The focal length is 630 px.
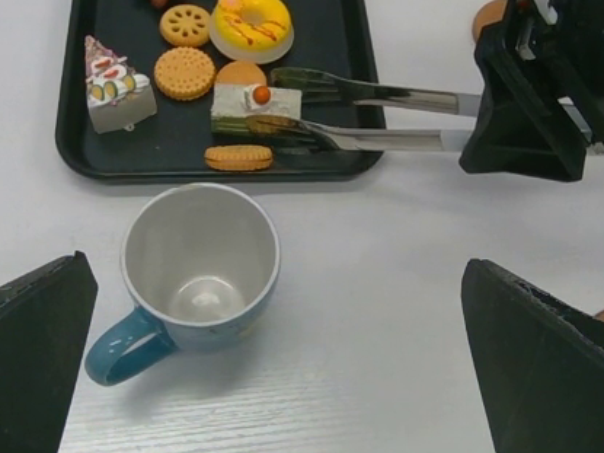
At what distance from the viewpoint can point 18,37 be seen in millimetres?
501

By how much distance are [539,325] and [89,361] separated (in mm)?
267

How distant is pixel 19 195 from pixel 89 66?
10.5 centimetres

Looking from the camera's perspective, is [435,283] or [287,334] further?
[435,283]

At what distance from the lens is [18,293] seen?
0.114 m

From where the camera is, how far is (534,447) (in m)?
0.107

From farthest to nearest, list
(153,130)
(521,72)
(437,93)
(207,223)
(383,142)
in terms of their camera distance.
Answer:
(153,130), (383,142), (437,93), (207,223), (521,72)

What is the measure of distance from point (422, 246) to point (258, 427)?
0.560 ft

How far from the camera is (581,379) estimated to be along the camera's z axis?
0.089 meters

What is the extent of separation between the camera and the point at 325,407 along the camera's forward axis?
402mm

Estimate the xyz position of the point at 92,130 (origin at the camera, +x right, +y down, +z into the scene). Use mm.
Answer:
(-157, -72, 469)

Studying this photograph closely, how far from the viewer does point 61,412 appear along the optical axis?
0.428 feet

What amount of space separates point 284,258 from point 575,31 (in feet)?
0.763

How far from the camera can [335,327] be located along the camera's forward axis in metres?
0.425

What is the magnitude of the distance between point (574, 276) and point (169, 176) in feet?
0.988

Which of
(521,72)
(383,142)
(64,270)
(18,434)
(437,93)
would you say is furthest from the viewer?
(383,142)

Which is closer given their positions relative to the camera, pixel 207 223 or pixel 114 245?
pixel 207 223

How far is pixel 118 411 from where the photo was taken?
15.21 inches

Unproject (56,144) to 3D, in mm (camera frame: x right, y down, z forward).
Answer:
(-182, -60, 462)

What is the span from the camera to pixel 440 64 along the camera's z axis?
536 millimetres

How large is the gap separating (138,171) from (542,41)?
276mm

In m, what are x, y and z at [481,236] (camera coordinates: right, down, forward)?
(0.132, 0.007, 0.466)

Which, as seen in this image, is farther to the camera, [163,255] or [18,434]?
[163,255]
